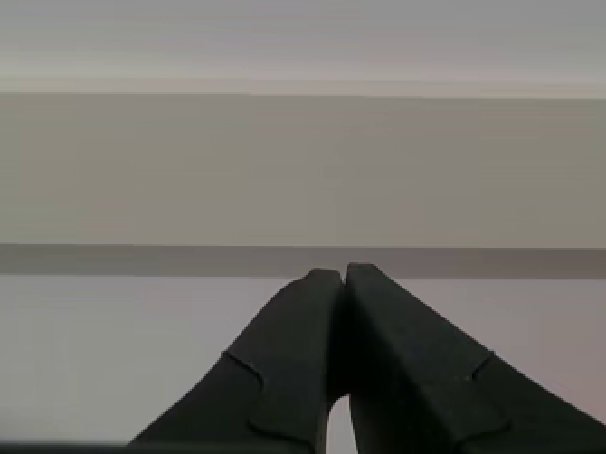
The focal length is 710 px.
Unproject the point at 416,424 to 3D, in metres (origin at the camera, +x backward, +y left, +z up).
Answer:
(-0.070, -0.011, -0.019)

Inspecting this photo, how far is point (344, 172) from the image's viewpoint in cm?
48.2

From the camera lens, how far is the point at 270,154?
474mm

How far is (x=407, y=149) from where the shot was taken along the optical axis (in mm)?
477

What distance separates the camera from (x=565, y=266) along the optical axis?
538 millimetres

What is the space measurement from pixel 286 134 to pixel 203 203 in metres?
0.07

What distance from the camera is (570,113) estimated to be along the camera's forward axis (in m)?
0.47

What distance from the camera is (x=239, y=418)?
0.06 m

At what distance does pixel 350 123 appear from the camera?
1.534 ft

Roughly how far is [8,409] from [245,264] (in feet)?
0.77

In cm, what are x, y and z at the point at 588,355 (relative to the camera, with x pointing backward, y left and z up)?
(-57.3, -22.2, -9.9)

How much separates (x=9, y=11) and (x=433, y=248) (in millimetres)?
335

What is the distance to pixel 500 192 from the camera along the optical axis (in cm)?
49.3

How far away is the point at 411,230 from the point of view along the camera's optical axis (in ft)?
1.65

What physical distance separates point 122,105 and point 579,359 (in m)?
0.40

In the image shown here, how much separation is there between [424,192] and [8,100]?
28.4 cm

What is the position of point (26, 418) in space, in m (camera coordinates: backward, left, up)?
(-0.573, 0.225, -0.155)

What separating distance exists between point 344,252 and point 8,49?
271 millimetres
